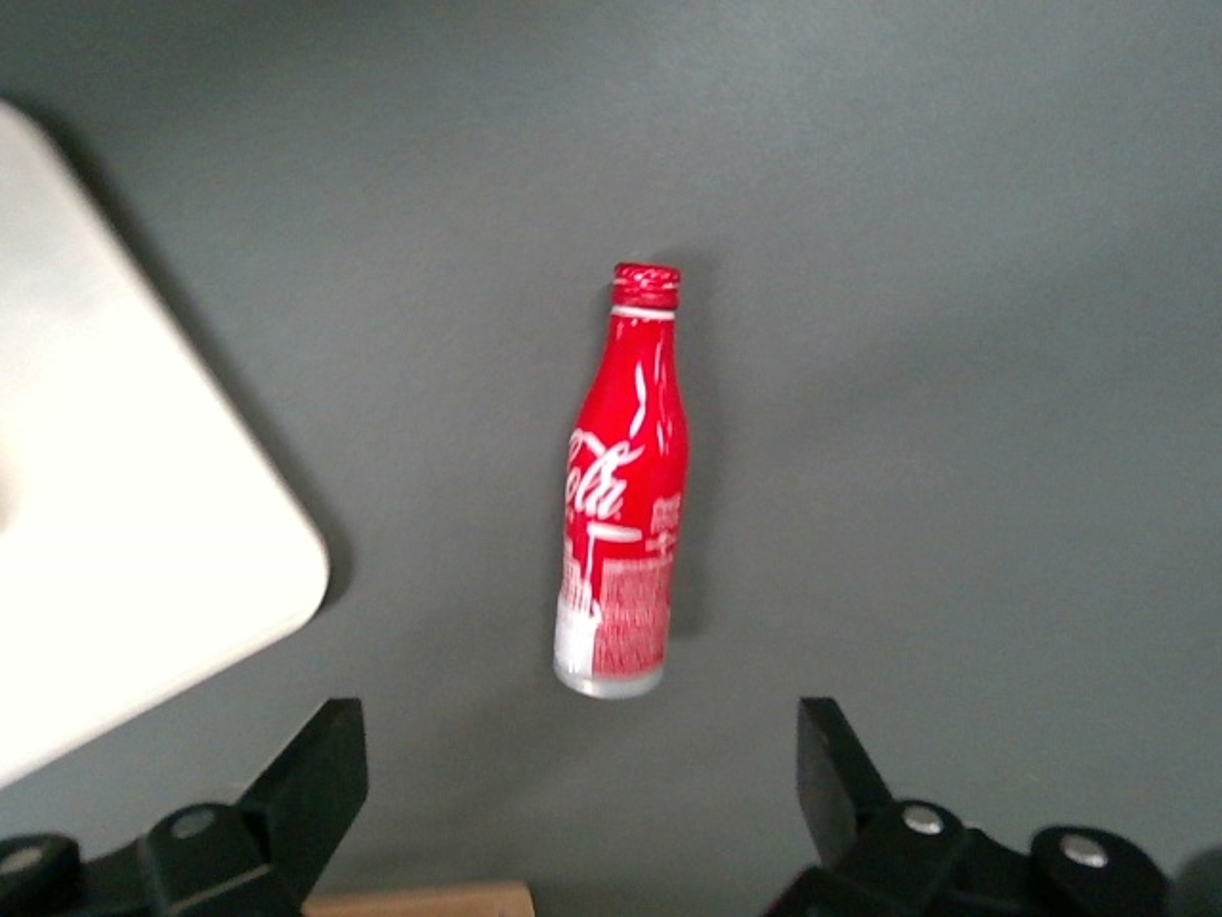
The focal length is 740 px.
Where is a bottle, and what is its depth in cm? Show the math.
Position in the image: (623, 501)
Opposite edges: (601, 699), (649, 264)
Apparent size = sqrt((649 - 601)^2 + (699 - 264)^2) = 438 px
Physical size: about 18.3 cm
Depth = focal length * physical size / apparent size = 740 * 18.3 / 438 = 30.9 cm
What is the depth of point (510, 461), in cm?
34.7
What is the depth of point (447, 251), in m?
0.324
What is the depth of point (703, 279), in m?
0.330
